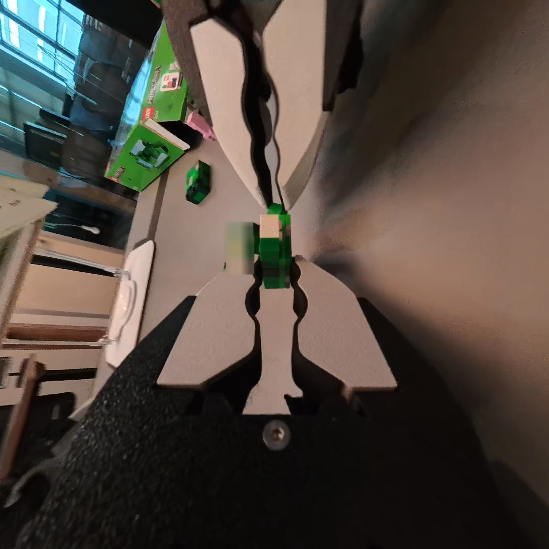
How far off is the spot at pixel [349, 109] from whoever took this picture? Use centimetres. 16.9
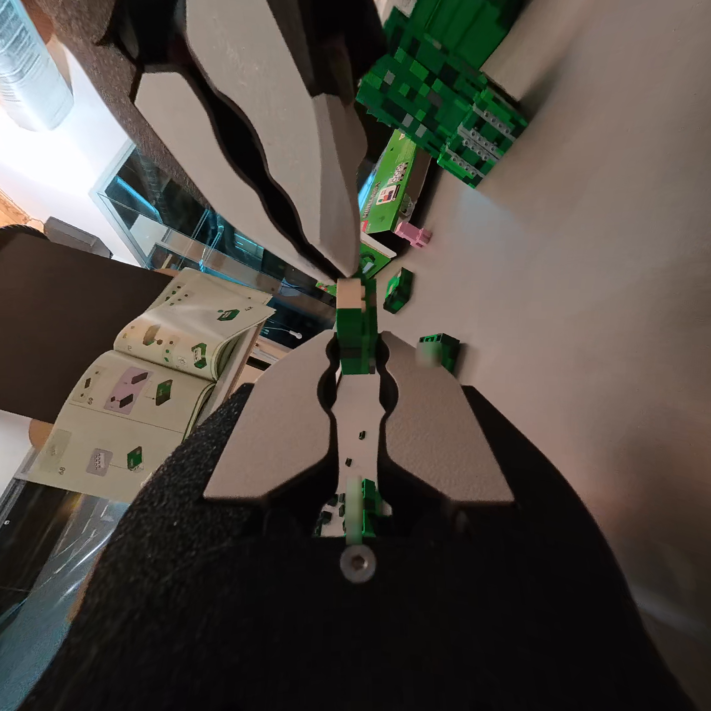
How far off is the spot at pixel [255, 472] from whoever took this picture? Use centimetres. 6.8
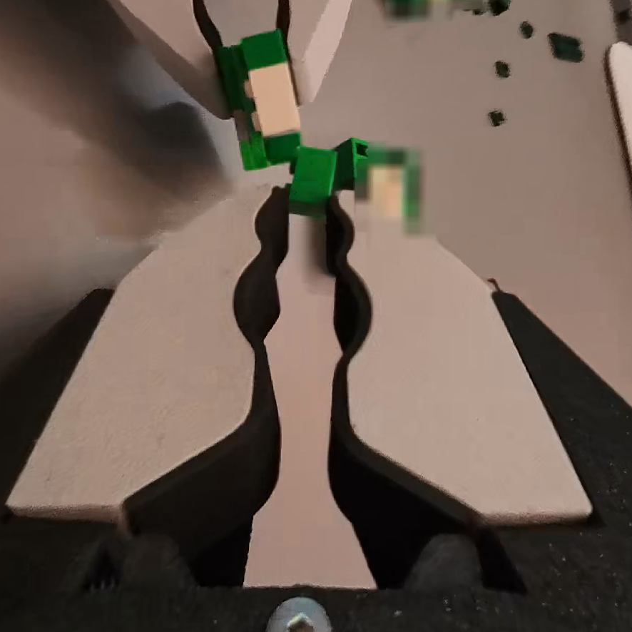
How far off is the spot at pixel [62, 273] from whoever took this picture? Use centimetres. 15.0
